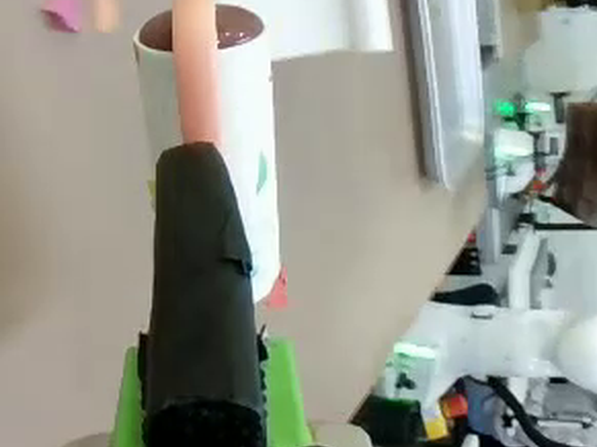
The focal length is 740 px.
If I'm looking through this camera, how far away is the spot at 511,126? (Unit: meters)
2.415 m
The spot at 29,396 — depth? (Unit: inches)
12.4 in
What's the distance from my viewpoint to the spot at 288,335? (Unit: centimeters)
56.0 cm
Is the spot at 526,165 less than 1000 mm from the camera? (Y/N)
N
